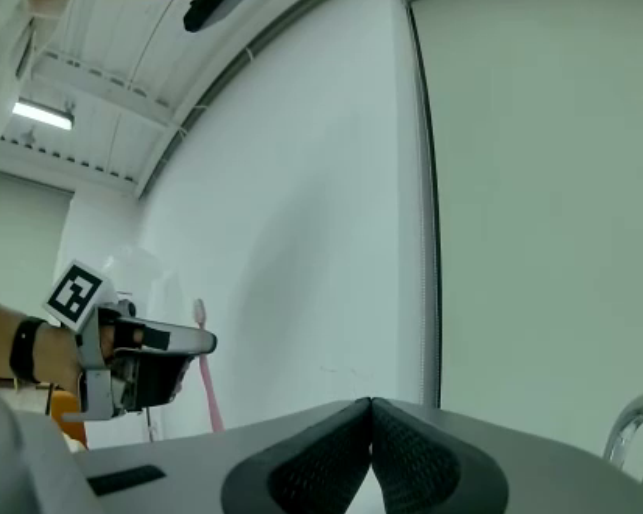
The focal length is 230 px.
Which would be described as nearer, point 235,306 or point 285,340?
point 285,340

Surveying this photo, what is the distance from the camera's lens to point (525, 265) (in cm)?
25.4

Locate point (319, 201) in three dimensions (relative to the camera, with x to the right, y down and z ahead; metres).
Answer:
(-0.005, -0.113, 0.484)

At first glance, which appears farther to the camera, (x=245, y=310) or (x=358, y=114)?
(x=245, y=310)

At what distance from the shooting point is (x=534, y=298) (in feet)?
0.765

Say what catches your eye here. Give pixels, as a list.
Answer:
- toothbrush (207, 373)

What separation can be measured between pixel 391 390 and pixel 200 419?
769mm

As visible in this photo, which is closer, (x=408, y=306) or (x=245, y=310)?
(x=408, y=306)

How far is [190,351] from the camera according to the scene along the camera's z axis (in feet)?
0.799

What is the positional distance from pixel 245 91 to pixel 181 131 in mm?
1293

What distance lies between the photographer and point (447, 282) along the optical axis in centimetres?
32.2

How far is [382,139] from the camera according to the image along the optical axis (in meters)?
0.414

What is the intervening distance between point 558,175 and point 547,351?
276mm

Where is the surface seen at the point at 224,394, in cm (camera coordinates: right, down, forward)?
(-28.6, 37.2, 59.2)

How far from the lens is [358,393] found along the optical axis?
1.047ft

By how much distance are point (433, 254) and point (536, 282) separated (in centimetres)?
15.9

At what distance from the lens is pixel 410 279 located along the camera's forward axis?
0.327 metres

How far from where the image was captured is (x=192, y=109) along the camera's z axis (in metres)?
1.818
